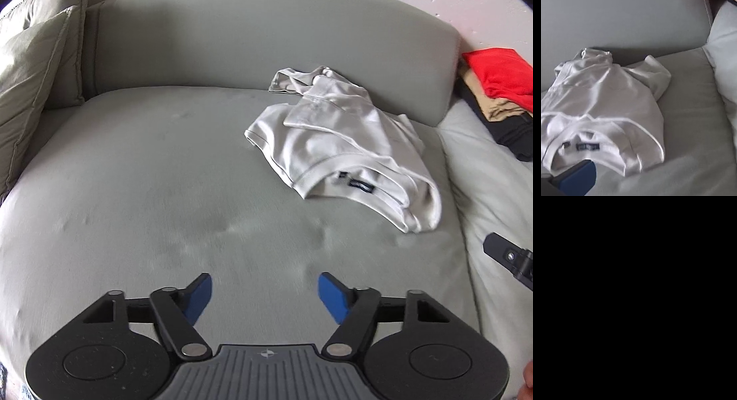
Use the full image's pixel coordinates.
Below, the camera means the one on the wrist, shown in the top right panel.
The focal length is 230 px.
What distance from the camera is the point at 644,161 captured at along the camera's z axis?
0.27 m

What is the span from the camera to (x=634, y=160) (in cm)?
27.3

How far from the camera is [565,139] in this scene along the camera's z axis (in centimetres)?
31.7

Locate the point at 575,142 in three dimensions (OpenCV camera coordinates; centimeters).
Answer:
(-8.9, 6.1, 31.4)

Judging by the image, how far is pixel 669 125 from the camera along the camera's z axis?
31.8 cm

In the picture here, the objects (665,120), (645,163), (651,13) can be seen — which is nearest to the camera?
(645,163)

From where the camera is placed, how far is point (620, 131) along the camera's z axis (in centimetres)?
27.9

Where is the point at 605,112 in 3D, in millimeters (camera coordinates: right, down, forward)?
(-42, 19, 293)

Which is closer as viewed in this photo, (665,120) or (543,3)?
(665,120)

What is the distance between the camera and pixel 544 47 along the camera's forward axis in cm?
53.4

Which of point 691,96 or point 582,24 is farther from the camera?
point 582,24

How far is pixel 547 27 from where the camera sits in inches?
20.47

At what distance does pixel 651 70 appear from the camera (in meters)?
0.40

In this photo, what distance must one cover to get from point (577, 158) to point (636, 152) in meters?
0.10

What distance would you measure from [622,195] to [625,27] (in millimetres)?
355

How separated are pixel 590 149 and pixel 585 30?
300 mm

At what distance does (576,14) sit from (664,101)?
30.3 centimetres
